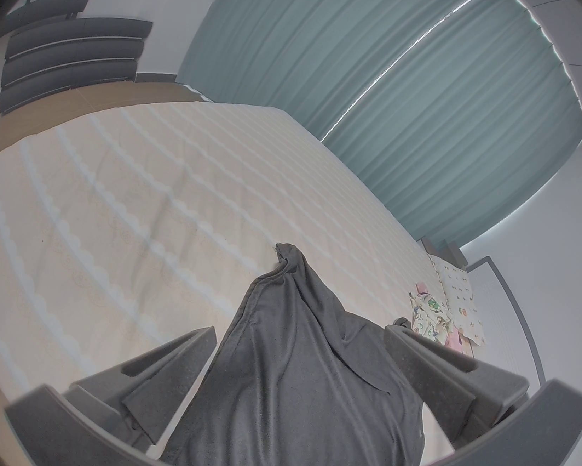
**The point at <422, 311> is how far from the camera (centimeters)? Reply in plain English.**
The camera is separated from the point at <422, 311> by 51.3 centimeters.

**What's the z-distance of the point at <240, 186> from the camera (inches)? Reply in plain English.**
The point at <240, 186> is at a depth of 14.8 inches.

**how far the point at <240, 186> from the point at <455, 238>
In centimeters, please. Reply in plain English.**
The point at <455, 238> lies at a distance from the point at <240, 186> of about 207.9 centimeters.

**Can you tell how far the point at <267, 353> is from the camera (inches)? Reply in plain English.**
The distance between the lens and the point at <267, 353> is 8.2 inches.

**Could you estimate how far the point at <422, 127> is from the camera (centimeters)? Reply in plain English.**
The point at <422, 127> sits 108.6 centimeters from the camera.

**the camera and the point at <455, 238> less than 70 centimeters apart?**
Nope

